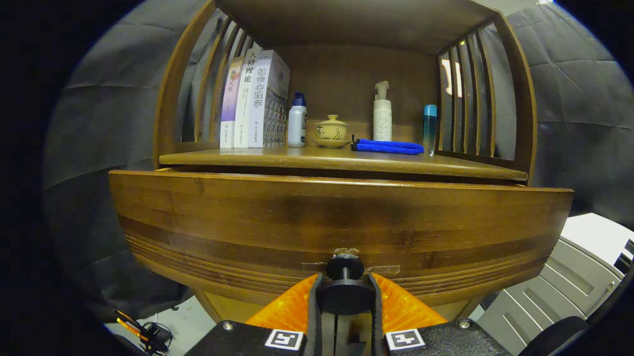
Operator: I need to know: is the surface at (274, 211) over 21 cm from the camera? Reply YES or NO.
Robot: NO
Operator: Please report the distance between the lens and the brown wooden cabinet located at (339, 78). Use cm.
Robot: The brown wooden cabinet located at (339, 78) appears at a camera distance of 52.3 cm.
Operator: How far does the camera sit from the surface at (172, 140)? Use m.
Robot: In this image, the depth of the surface at (172, 140) is roughly 0.260 m.
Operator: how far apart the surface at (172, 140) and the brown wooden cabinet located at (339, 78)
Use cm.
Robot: The real-world distance between the surface at (172, 140) and the brown wooden cabinet located at (339, 78) is approximately 45.5 cm.
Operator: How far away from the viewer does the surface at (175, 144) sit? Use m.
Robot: In camera coordinates, the surface at (175, 144) has a depth of 0.271 m.
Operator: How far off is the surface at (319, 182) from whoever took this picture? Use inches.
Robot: From the viewpoint of this photo, the surface at (319, 182) is 5.7 in away.
